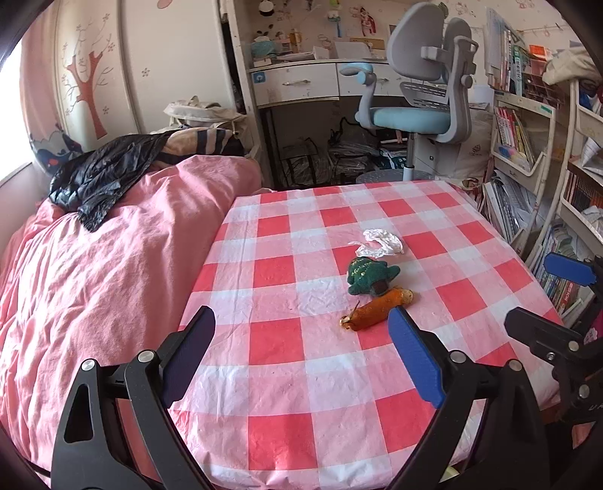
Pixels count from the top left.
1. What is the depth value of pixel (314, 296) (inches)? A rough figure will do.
roughly 11 in
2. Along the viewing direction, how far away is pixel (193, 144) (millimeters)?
roughly 612 mm
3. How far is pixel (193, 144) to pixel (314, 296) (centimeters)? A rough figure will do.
roughly 61 cm
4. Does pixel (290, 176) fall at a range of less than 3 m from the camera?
yes
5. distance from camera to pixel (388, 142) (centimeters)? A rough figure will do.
roughly 140 cm
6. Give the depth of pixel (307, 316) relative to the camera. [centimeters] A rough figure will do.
roughly 25 cm
